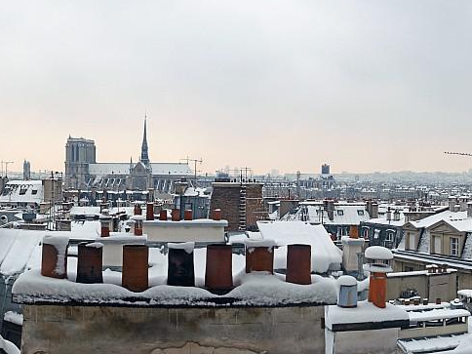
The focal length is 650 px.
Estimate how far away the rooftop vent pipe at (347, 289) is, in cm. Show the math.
Endpoints: (348, 275), (347, 308)
True size ≈ 31.6 cm
Size in the image = √((348 - 347)² + (308 - 275)²) = 33 px
Depth = focal length × true size / size in the image = 650 × 31.6 / 33 = 622.4 cm
